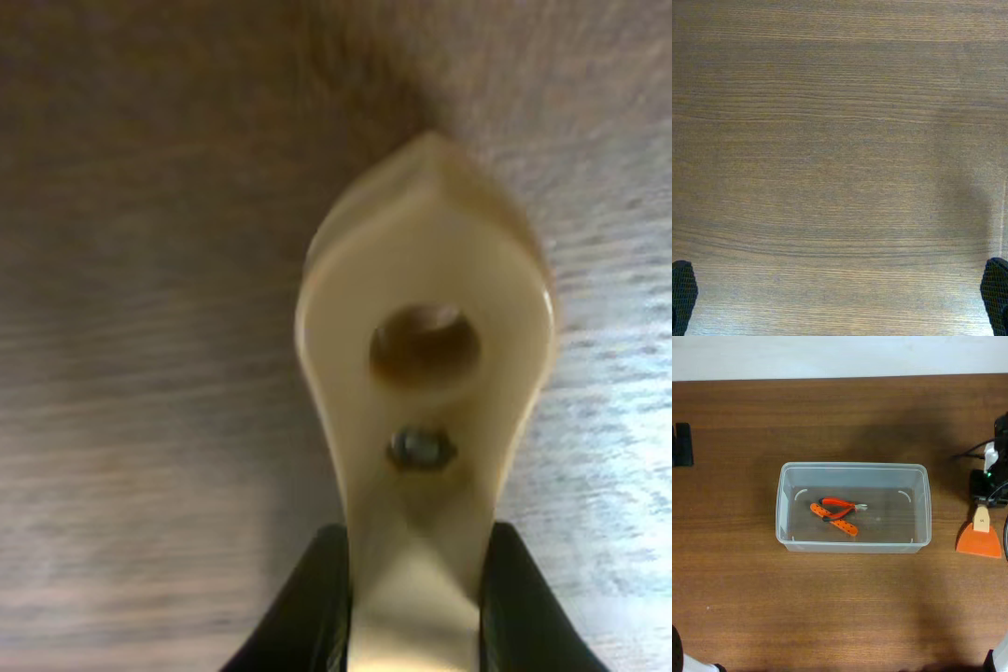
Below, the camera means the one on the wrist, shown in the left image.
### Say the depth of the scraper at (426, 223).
Approximately 6.1 cm

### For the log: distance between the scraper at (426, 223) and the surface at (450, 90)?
Approximately 2.4 cm

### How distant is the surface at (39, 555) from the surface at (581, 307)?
Approximately 10.9 cm

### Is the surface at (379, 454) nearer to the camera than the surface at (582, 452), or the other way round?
The surface at (379, 454)

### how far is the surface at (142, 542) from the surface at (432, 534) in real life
Approximately 6.5 cm

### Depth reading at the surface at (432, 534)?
Approximately 7.6 cm

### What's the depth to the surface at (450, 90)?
Approximately 7.5 cm

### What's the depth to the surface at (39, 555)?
Approximately 12.2 cm

